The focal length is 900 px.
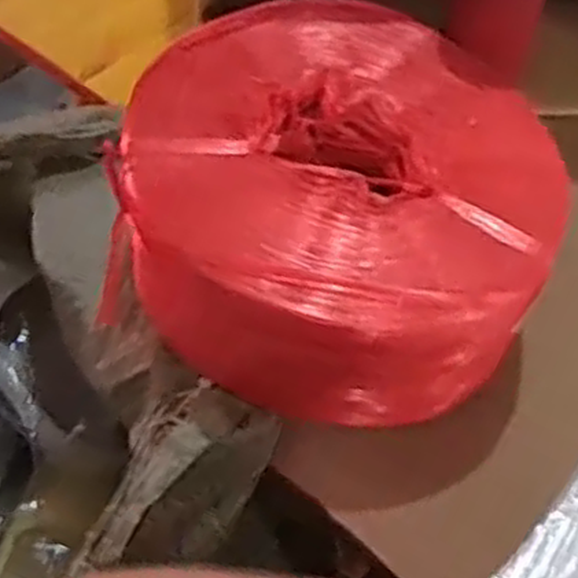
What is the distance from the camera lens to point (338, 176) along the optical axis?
572 mm

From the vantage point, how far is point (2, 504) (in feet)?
2.69

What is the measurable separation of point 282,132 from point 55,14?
0.39 metres

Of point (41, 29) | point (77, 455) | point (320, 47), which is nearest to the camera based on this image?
point (320, 47)

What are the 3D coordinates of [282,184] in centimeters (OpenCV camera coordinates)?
(-0.4, -6.4, 55.6)

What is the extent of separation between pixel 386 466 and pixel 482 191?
0.612 feet

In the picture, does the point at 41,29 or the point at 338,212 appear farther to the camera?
the point at 41,29

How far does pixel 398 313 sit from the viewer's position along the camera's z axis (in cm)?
52.4

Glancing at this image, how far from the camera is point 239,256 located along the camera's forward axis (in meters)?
0.56

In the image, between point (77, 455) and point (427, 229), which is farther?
point (77, 455)

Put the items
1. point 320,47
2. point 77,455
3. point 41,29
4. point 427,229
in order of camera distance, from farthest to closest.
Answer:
1. point 41,29
2. point 77,455
3. point 320,47
4. point 427,229

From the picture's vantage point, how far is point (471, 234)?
0.55 metres

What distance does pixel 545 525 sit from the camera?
20.38 inches

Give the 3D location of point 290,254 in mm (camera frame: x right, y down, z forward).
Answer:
(1, -21, 555)

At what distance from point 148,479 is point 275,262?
156 mm

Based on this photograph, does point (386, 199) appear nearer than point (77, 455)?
Yes

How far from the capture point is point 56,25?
0.86 meters

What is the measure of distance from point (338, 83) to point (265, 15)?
7.7 centimetres

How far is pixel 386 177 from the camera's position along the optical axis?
0.58 meters

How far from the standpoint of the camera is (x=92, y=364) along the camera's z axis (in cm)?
63.4

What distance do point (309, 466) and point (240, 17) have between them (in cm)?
31.1

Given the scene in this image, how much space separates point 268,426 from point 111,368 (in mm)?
123

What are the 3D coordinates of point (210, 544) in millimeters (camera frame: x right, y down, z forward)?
(-52, 172, 595)
